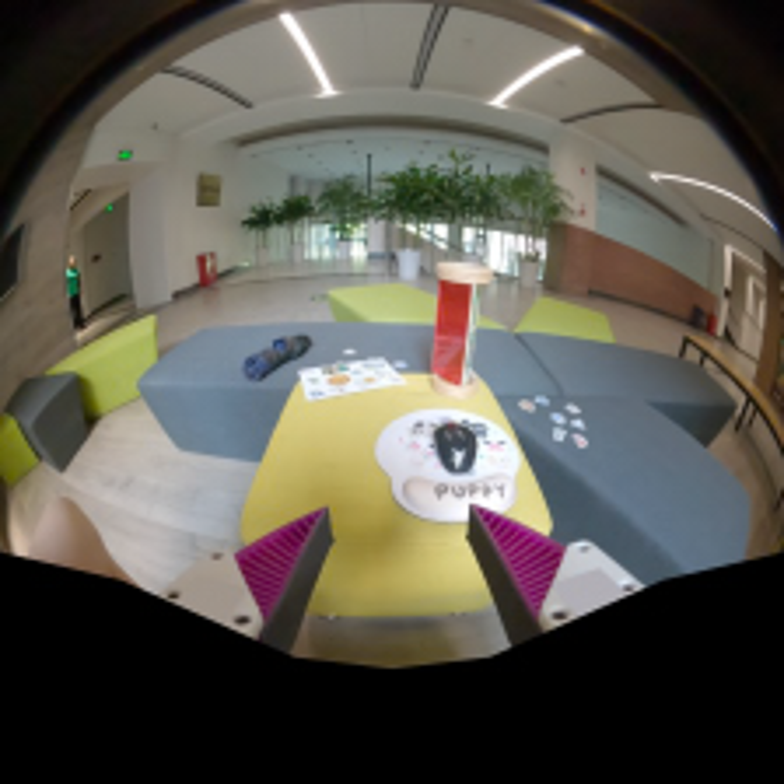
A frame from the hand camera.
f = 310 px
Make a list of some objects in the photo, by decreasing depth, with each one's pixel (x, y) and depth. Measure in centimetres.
- green potted plant: [341, 204], 522.6 cm
- green potted plant: [260, 218], 515.4 cm
- green potted plant: [292, 211], 514.6 cm
- red fire extinguisher box: [204, 264], 421.3 cm
- white plant pot: [526, 271], 402.0 cm
- white plant pot: [407, 260], 373.6 cm
- green potted plant: [407, 197], 328.1 cm
- green potted plant: [537, 197], 325.5 cm
- green bench: [379, 302], 137.7 cm
- green bench: [554, 316], 133.2 cm
- gray bench: [197, 390], 76.4 cm
- black computer mouse: [456, 446], 42.6 cm
- white mouse pad: [421, 484], 38.6 cm

